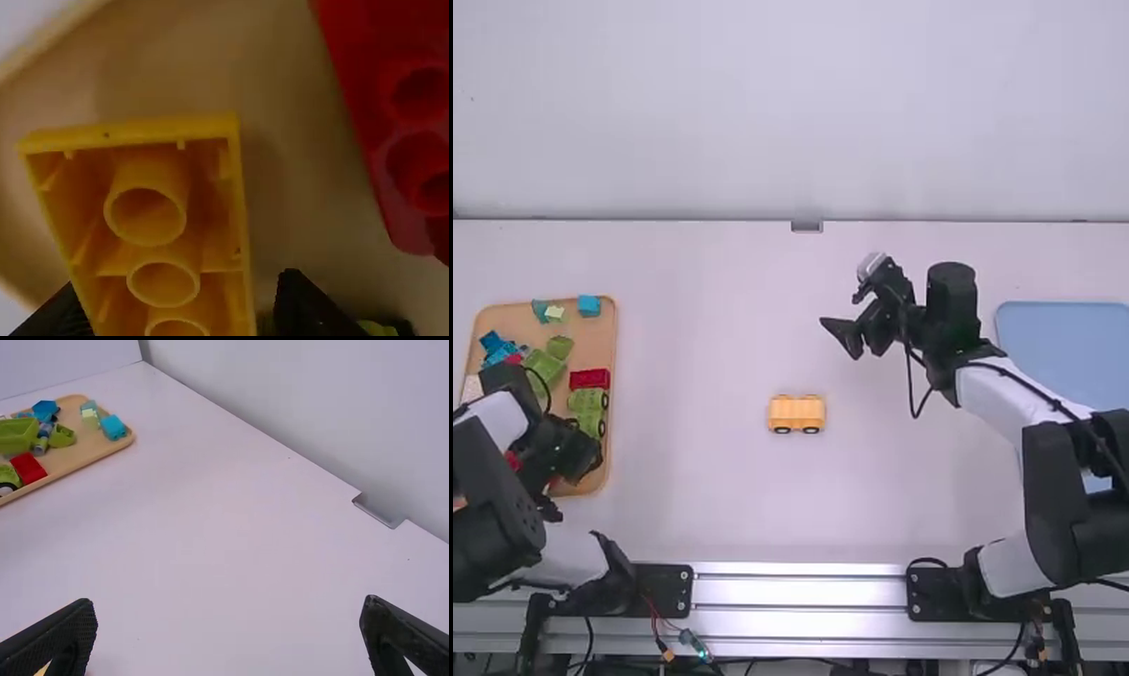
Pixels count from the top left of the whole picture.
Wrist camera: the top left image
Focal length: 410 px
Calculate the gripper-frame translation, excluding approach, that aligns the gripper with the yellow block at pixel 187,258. 0.0 in to the left / 1.0 in up.
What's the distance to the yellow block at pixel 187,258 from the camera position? 2.7 in.
